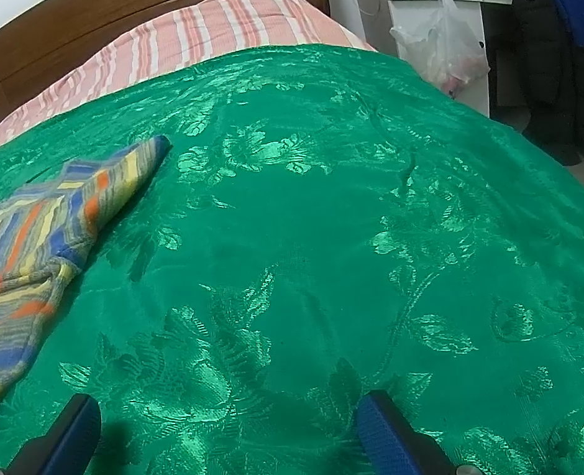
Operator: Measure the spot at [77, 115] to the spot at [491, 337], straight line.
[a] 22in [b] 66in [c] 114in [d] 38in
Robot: [d]
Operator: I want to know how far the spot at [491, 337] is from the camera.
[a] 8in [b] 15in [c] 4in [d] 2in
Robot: [c]
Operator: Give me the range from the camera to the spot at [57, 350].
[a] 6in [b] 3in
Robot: [a]
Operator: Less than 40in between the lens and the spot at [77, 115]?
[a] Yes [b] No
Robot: [a]
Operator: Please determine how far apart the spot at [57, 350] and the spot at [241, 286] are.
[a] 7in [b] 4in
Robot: [b]
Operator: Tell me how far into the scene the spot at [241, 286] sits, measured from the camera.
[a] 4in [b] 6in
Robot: [b]
